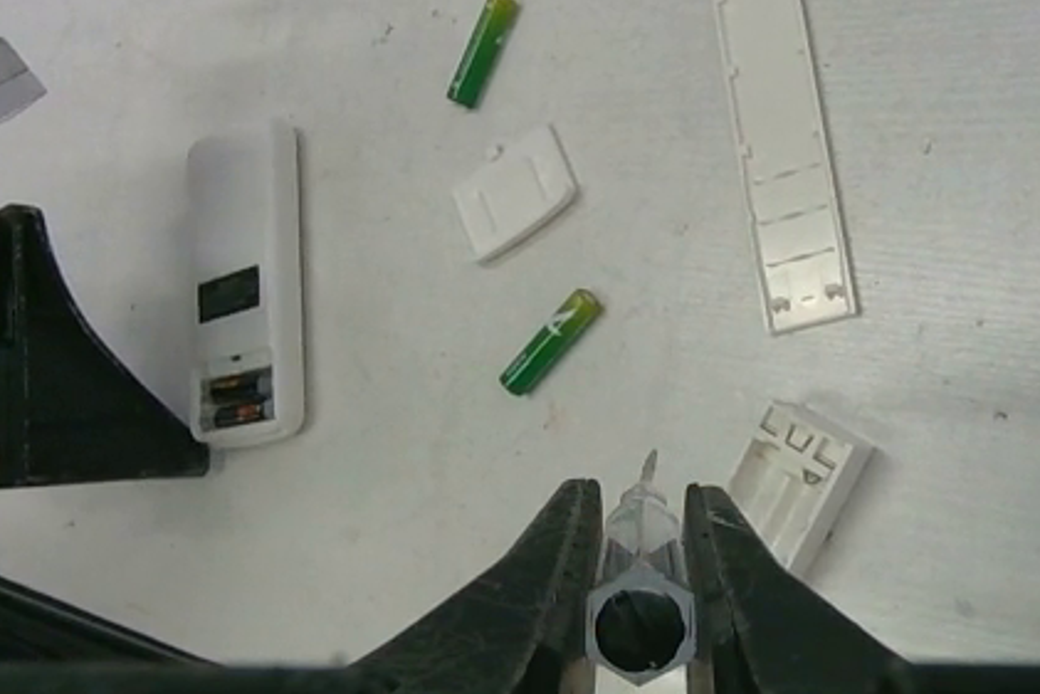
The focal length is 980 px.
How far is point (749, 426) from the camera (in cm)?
29.9
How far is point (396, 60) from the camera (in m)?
0.382
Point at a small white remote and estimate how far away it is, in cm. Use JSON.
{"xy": [245, 211], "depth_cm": 40.2}
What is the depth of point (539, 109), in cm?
34.7
